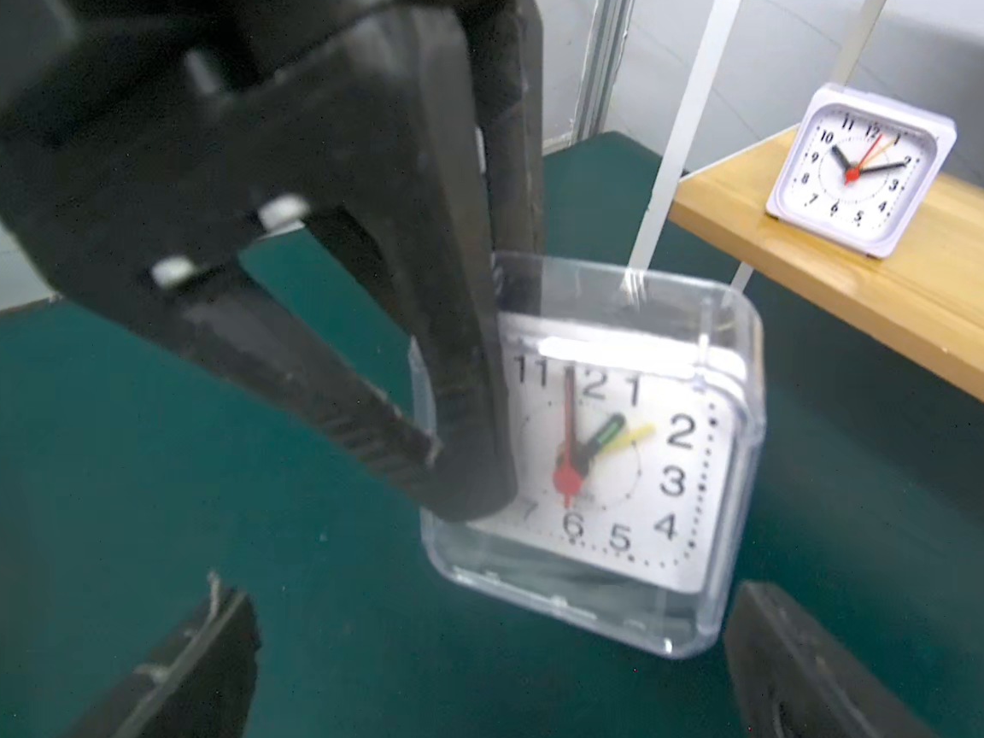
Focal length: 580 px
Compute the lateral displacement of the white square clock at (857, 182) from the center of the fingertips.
Right by 0.171 metres
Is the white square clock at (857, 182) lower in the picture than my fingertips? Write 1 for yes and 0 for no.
0
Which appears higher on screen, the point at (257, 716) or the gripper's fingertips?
The gripper's fingertips
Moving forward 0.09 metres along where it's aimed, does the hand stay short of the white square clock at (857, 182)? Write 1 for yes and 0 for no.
1
